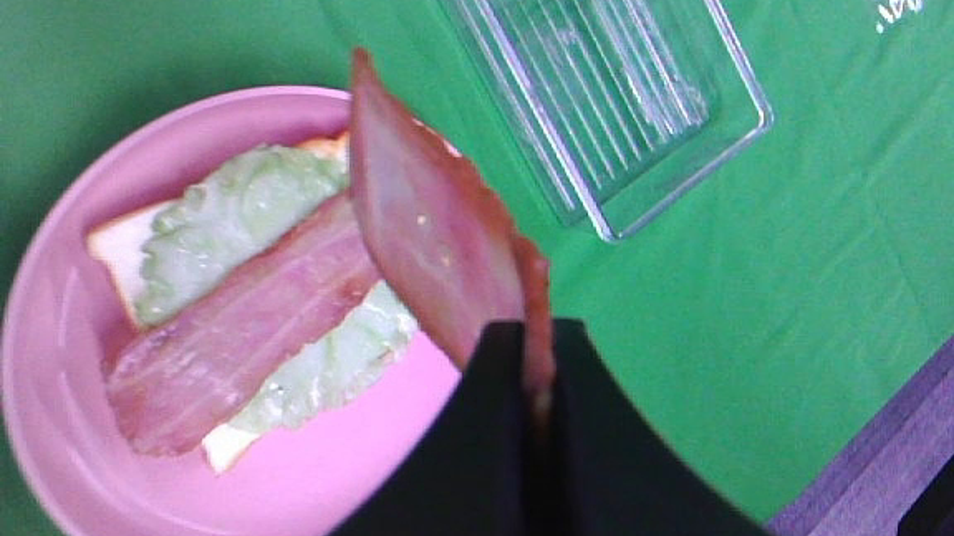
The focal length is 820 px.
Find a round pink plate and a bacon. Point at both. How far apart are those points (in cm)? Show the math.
Round pink plate: at (183, 530), depth ≈ 32.4 cm
Bacon: at (186, 374), depth ≈ 31.6 cm
Offset in the image plane ≈ 6.3 cm
Depth offset = 32.4 − 31.6 = 0.8 cm
Distance = √(offset in the image plane² + depth offset²) = √(6.3² + 0.8²) = 6.4 cm
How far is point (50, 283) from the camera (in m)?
0.31
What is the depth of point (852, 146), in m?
0.56
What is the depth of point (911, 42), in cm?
60.1
